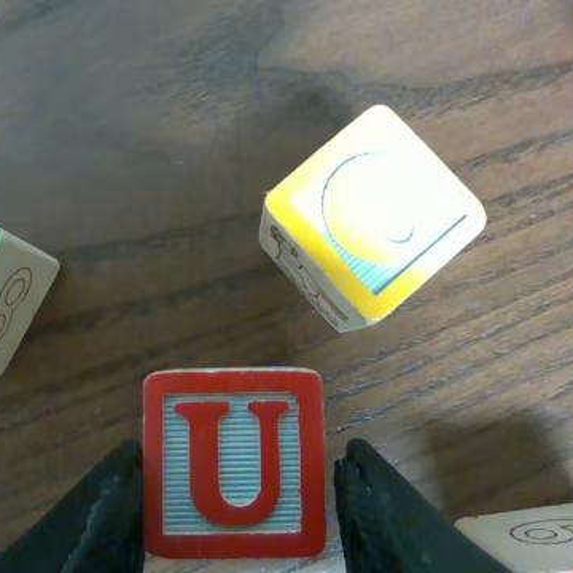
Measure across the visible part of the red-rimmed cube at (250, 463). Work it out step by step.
Physical size ≈ 2.9 cm
Opposite edges: (146, 465), (324, 462)
Apparent size = sqrt((324 - 146)^2 + (465 - 462)^2) = 178 px
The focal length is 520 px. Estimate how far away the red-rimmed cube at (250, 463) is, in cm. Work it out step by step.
Depth = focal length * physical size / apparent size = 520 * 2.9 / 178 = 8.5 cm
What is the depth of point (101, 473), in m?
0.078
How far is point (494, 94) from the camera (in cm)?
12.5
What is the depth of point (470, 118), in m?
0.124
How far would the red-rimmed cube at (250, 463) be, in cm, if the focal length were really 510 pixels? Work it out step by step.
Depth = focal length * physical size / apparent size = 510 * 2.9 / 178 = 8.3 cm
